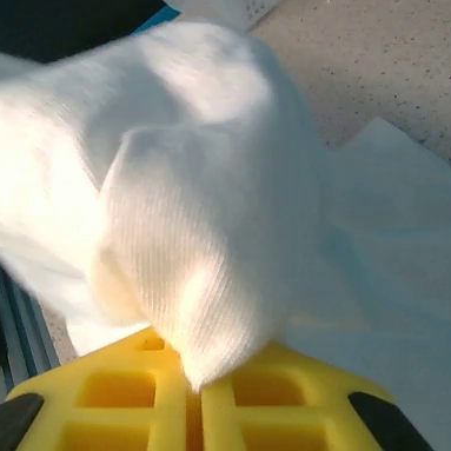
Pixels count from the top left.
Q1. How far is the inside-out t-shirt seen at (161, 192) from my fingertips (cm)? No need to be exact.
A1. around 4 cm

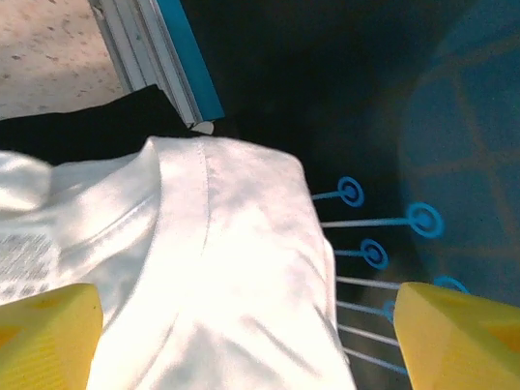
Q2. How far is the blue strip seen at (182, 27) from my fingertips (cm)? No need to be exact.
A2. around 24 cm

